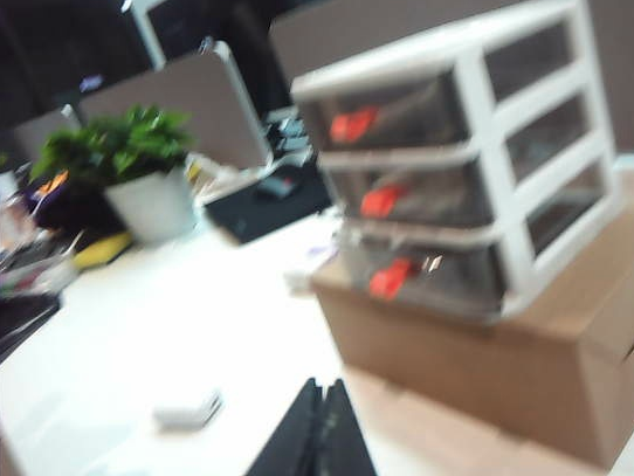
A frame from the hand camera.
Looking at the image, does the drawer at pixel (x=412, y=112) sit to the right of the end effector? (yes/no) yes
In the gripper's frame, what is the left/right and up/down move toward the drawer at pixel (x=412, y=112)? right: 0.024 metres, down: 0.030 metres
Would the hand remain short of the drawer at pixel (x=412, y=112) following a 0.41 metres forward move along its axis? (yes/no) no
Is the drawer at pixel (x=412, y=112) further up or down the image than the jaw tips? up
